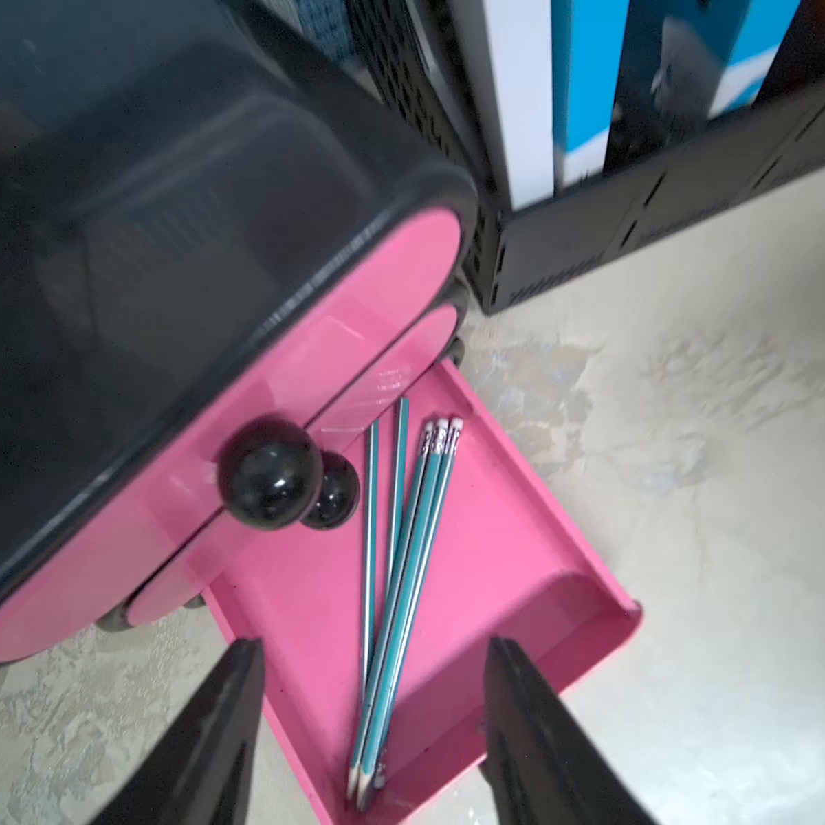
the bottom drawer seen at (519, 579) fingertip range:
17.7 cm
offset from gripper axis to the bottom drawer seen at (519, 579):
right by 7.5 cm, then down by 10.5 cm
